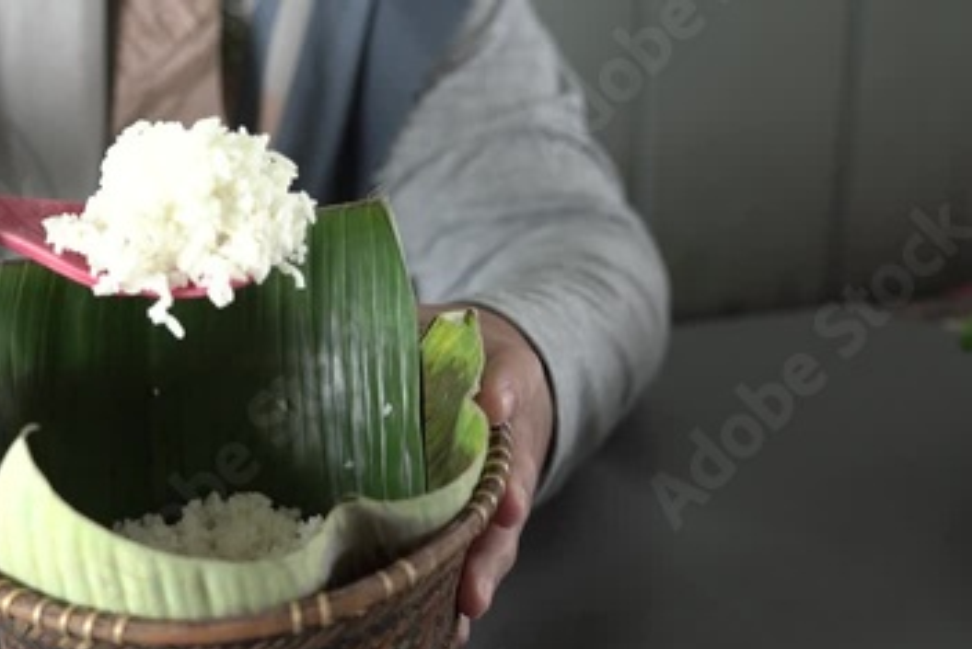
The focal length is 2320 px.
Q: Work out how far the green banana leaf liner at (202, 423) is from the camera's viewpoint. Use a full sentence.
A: The camera sees the green banana leaf liner at (202, 423) at a depth of 0.903 meters.
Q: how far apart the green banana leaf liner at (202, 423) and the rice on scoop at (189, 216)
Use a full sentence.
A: distance from the green banana leaf liner at (202, 423) to the rice on scoop at (189, 216) is roughly 0.126 meters
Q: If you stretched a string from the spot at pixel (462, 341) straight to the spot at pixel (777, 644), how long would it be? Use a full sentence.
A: distance from the spot at pixel (462, 341) to the spot at pixel (777, 644) is roughly 0.195 meters
